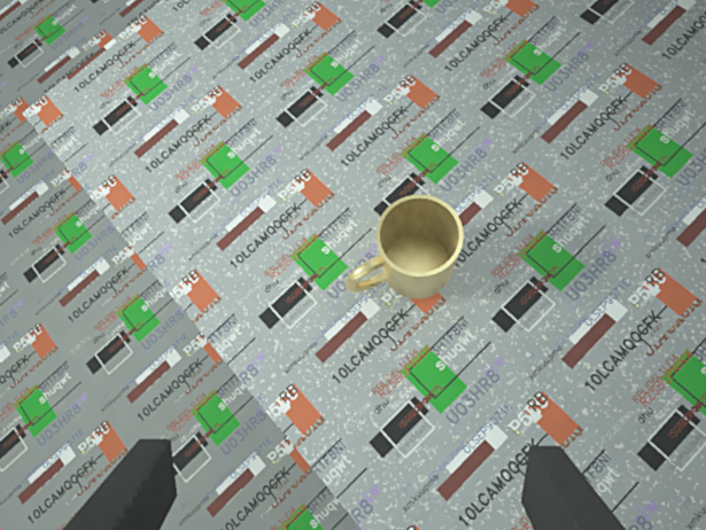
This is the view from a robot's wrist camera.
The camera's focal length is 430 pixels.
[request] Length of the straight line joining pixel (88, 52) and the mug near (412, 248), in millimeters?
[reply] 1583
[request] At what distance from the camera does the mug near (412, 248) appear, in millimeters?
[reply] 422
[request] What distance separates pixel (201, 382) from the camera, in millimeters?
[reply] 1123
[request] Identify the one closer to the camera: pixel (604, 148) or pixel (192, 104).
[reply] pixel (604, 148)
